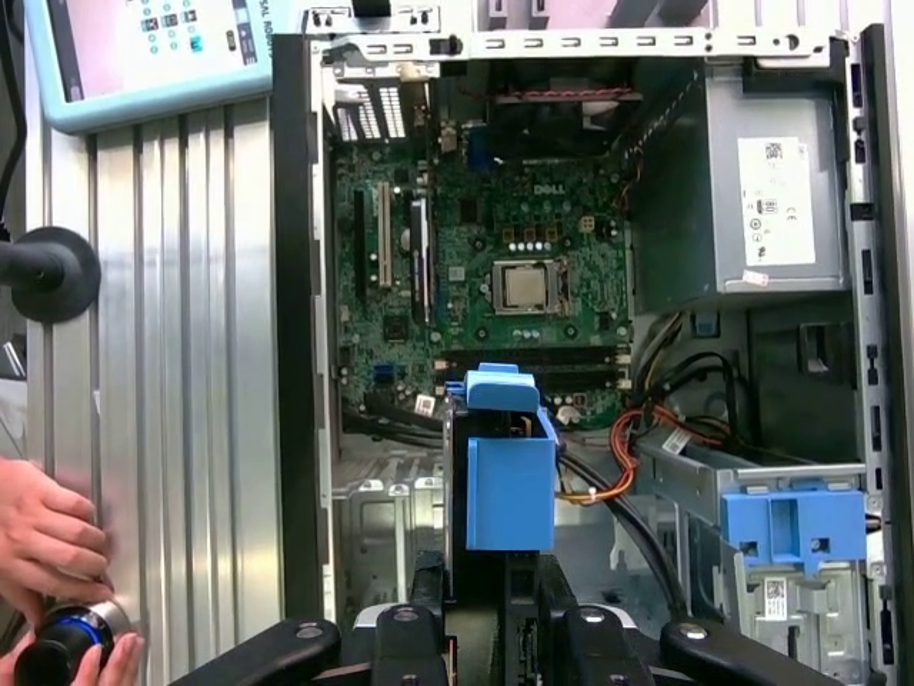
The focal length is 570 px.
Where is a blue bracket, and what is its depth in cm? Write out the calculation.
Position in the image: (804, 529)
Endpoints: (724, 536), (864, 531)
Span in the image = sqrt((864 - 724)^2 + (536 - 531)^2) = 140 px
Physical span: about 8.3 cm
Depth = focal length * physical span / span in the image = 570 * 8.3 / 140 = 33.8 cm
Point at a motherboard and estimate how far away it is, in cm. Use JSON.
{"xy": [471, 263], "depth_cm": 47.5}
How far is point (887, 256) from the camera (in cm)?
32.6
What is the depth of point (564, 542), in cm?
48.5
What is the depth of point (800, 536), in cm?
31.8
